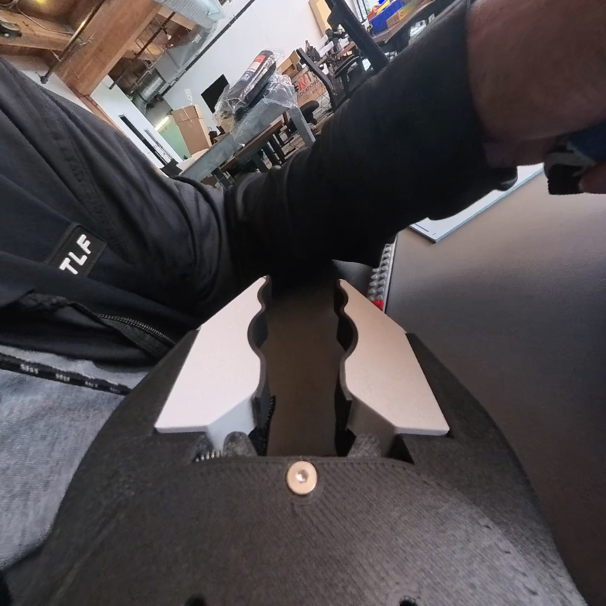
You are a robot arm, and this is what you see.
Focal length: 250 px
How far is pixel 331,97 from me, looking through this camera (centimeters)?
It's about 250.8 centimeters away.
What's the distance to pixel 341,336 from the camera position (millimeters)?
The depth is 109 millimeters.
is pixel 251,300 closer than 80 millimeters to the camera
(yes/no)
no
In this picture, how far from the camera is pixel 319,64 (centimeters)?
328.6 centimeters or so.
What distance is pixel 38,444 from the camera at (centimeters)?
Close to 15.7 centimeters.
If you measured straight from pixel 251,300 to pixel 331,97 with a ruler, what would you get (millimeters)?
approx 3153 millimeters
